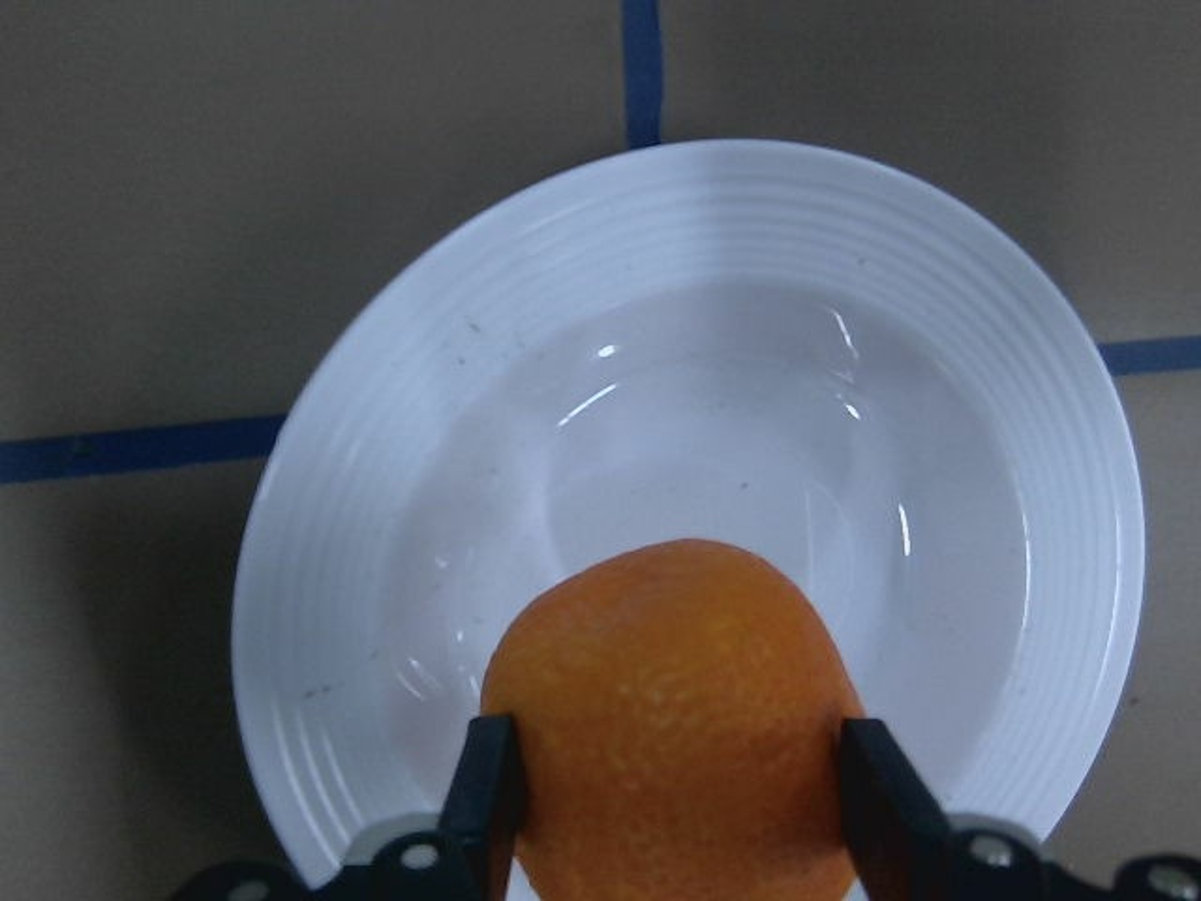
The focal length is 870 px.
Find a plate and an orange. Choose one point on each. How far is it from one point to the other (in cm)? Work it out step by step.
Plate: at (760, 346), depth ≈ 21.0 cm
Orange: at (672, 684), depth ≈ 14.6 cm
Offset across the image ≈ 7.0 cm
Depth offset = 21.0 - 14.6 = 6.4 cm
Straight-line distance = √(offset across the image² + depth offset²) = √(7.0² + 6.4²) = 9.5 cm
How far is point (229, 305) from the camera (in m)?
0.204
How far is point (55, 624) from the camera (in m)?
0.210
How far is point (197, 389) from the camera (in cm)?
20.6
